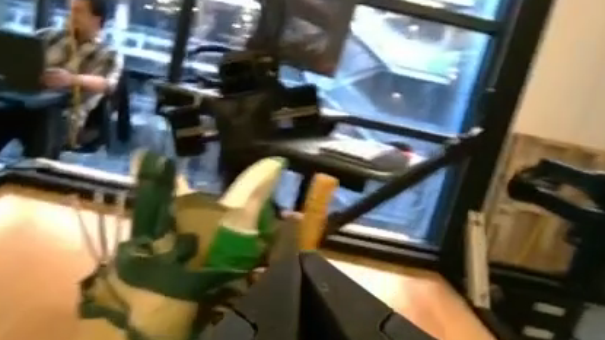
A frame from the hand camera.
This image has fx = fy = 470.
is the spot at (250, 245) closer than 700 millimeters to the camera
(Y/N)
Y
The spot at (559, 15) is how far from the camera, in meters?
3.233 meters from the camera.
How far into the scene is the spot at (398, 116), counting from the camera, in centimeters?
Roughly 367.9 centimeters.
